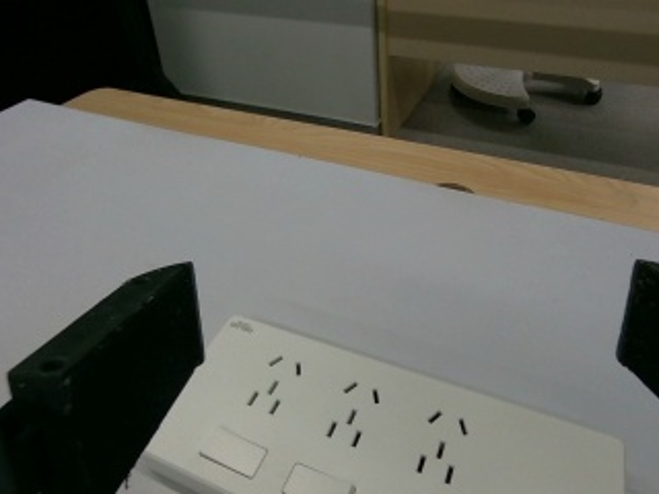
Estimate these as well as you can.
* **power strip position in the image:** (377, 433)
